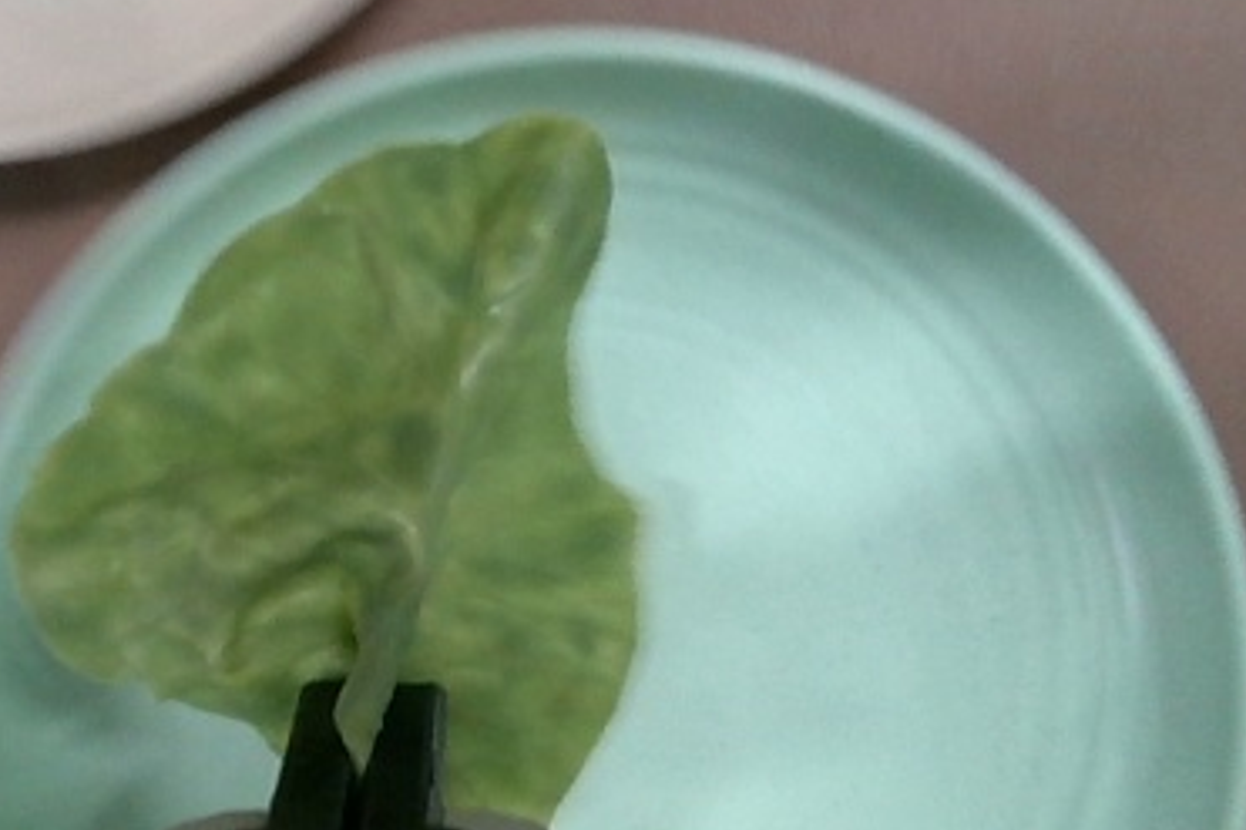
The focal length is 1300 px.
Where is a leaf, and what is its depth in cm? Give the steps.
Pixel: (334, 478)
Edges: (273, 739), (477, 138)
Span in the image = √((477 − 273)² + (739 − 138)²) = 635 px
Physical span ≈ 7.7 cm
Depth = focal length × physical span / span in the image = 1300 × 7.7 / 635 = 15.8 cm
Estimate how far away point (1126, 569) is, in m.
0.199
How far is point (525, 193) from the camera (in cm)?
15.6
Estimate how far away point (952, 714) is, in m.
0.204
